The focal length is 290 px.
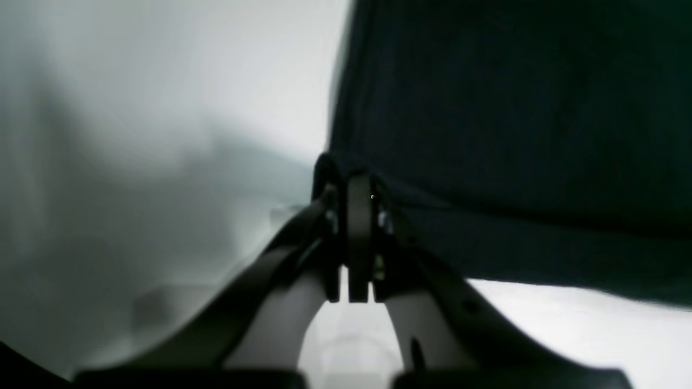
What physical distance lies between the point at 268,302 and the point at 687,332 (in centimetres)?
27.3

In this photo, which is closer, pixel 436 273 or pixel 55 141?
pixel 436 273

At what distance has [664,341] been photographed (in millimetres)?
184

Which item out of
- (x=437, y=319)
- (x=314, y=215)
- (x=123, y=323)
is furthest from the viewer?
(x=123, y=323)

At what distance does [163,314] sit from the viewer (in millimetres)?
173

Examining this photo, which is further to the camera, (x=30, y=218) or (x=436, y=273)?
(x=30, y=218)

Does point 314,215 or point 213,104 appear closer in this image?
point 314,215

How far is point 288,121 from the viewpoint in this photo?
0.19m

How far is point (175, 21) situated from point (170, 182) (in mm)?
108

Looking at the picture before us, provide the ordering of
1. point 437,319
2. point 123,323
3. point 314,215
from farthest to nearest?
point 123,323
point 314,215
point 437,319

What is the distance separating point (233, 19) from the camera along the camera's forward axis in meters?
0.19

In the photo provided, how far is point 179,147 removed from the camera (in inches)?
7.19

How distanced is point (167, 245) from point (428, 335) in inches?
6.64

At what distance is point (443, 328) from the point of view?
6.0cm

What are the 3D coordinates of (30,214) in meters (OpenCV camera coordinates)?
(-0.195, 0.010, 0.175)

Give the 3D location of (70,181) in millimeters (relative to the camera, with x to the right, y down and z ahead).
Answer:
(-173, -10, 178)

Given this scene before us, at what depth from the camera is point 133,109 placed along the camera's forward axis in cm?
18.4

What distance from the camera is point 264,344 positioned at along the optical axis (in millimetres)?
63

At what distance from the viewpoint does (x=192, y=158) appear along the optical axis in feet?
0.60

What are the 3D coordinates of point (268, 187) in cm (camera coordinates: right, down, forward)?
(-5.1, -0.6, 18.2)

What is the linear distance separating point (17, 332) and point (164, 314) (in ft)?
0.29

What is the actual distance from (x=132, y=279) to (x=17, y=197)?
0.09m

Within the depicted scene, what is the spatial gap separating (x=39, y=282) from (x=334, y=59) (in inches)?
8.87
